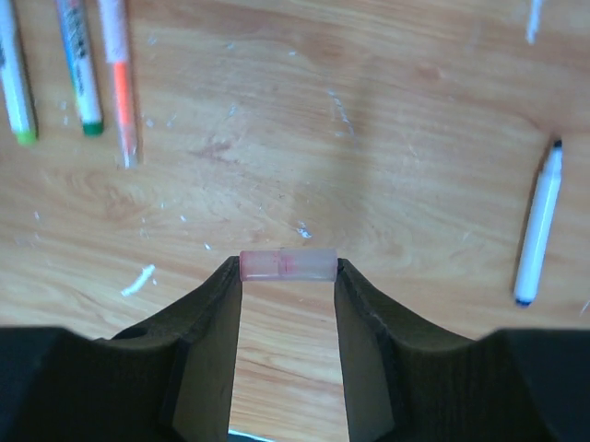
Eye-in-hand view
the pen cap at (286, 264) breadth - 1.2 cm.
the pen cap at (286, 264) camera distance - 13.6 cm.
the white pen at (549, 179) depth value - 16.6 cm.
